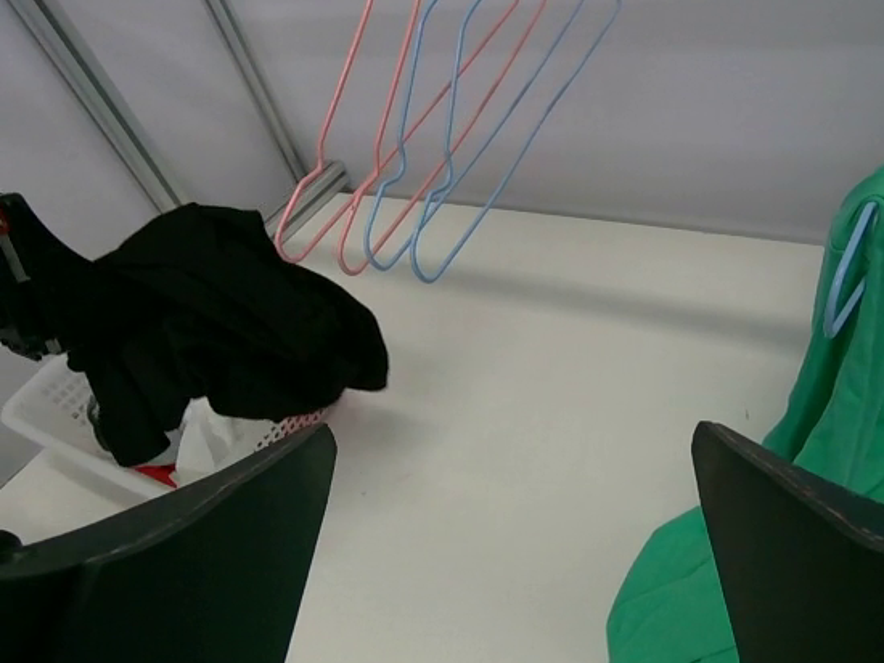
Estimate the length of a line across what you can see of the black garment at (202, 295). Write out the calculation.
Real size ≈ 14.8 cm
Endpoints: (176, 209), (239, 416)
Size in pixels = √((239 - 176)² + (416 - 209)²) = 216 px
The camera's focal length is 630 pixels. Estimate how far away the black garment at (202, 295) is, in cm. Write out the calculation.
Distance = focal length × real size / size in pixels = 630 × 14.8 / 216 = 43.2 cm
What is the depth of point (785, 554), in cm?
10.0
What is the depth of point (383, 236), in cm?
95.5
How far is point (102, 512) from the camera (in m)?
0.708
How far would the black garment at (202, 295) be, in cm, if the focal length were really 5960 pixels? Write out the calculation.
Distance = focal length × real size / size in pixels = 5960 × 14.8 / 216 = 408.4 cm
